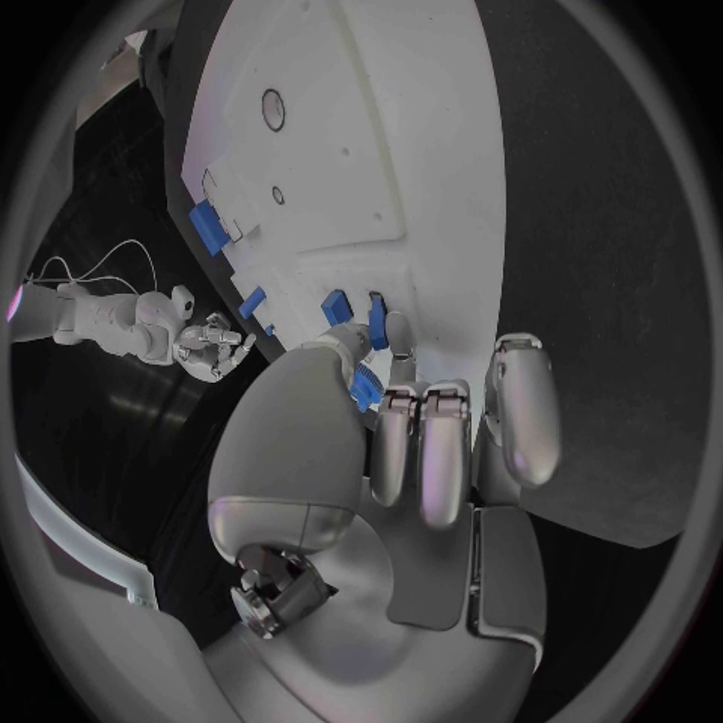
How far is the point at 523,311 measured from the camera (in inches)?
3.52

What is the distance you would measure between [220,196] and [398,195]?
0.175 m

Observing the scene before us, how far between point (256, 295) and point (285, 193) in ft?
0.478

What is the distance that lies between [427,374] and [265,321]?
28.1cm

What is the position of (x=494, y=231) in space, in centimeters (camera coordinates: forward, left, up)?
(7.3, -5.8, 4.7)

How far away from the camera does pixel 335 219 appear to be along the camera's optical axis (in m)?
0.111

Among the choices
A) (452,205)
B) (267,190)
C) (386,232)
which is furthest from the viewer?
(267,190)

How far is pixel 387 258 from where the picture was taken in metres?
0.118

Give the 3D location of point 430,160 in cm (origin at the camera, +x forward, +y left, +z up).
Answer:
(6.9, -2.8, 6.9)

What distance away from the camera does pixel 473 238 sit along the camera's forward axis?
0.081 meters

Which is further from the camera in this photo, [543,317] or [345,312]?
[345,312]

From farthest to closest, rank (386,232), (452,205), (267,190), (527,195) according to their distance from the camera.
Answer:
(267,190)
(386,232)
(452,205)
(527,195)

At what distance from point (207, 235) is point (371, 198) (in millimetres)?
251

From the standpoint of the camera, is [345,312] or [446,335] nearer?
[446,335]

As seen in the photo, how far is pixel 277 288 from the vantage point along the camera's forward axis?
237 millimetres

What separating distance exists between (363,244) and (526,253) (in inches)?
3.62

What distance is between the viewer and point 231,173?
0.136 m

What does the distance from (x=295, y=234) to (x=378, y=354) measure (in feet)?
0.371

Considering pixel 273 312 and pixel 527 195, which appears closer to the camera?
pixel 527 195

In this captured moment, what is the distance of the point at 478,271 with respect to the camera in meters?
0.091

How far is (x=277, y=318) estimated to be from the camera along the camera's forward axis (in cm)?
29.3

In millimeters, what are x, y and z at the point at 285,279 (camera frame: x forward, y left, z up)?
(215, 89, 75)

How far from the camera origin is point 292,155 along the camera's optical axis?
0.308 feet
